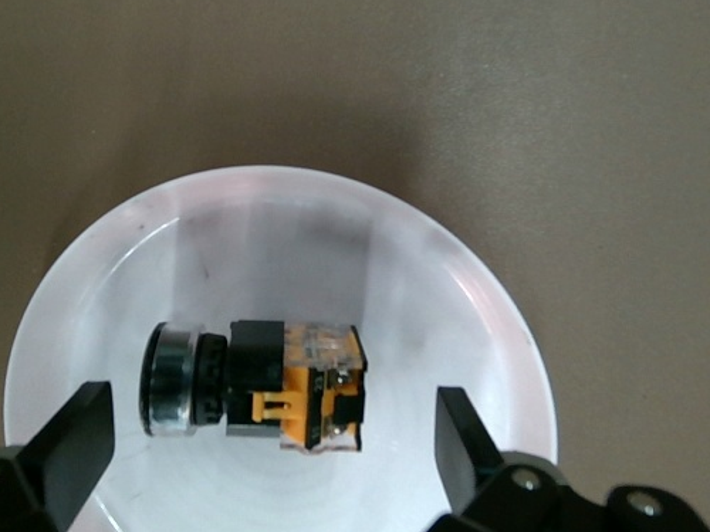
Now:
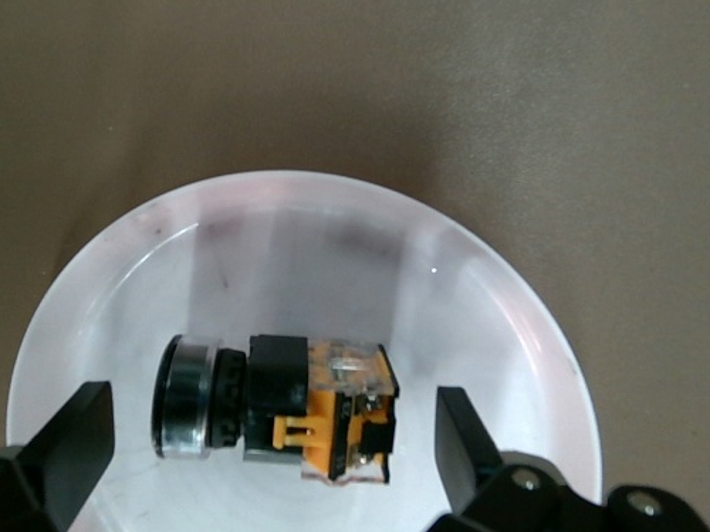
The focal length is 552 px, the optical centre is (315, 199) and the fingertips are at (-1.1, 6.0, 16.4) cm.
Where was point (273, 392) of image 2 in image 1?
[251, 371]
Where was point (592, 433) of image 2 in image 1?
[547, 398]
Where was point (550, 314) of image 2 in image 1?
[506, 291]
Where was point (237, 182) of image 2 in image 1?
[215, 177]
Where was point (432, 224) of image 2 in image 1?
[397, 213]
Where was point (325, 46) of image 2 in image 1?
[293, 48]
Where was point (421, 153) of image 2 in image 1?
[384, 146]
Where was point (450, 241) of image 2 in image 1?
[414, 228]
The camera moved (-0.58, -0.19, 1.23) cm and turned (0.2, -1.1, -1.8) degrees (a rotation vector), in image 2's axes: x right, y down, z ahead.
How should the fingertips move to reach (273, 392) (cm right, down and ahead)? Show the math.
In image 1: (251, 371)
Lens distortion: small
Corrected for the turn = (251, 371) rotated by (-0.2, 1.1, 1.8) degrees = (256, 371)
Parallax in y = 371 - 392 = -21 px
Pixels from centre = 371 - 199 = 172 px
Depth = (focal length · move down - pixels from centre · move ahead) / parallax = (552 · (-0.19) - 172 · 1.23) / (-21) = (-104.88 - 211.56) / (-21) = -316.44 / (-21) = 15.1 cm
Right of the camera = (x - centre x) · depth / focal length = (273 - 315) · 15.1 / 552 = -1.1 cm
Down from the camera = (y - centre y) · depth / focal length = (392 - 199) · 15.1 / 552 = 5.3 cm
From the fingertips = (right, down, depth) - fingertips = (-1.1, 5.3, 15.1) - (-1.1, 6.0, 16.4) = (0.0, -0.7, -1.3) cm
Between the fingers? yes
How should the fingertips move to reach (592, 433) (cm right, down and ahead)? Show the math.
In image 1: (547, 398)
Lens distortion: small
Corrected for the turn = (547, 398) rotated by (-0.2, 1.1, 1.8) degrees = (553, 409)
Parallax in x = 553 - 592 = -39 px
Pixels from centre = 553 - 315 = 238 px
Depth = (focal length · move right - pixels from centre · move ahead) / parallax = (552 · (-0.58) - 238 · 1.23) / (-39) = (-320.16 - 292.74) / (-39) = -612.9 / (-39) = 15.7 cm
Right of the camera ≈ 8.0 cm
Down from the camera ≈ 6.8 cm
From the fingertips = (right, down, depth) - fingertips = (8.0, 6.8, 15.7) - (-1.1, 6.0, 16.4) = (9.1, 0.8, -0.7) cm
Between the fingers? no
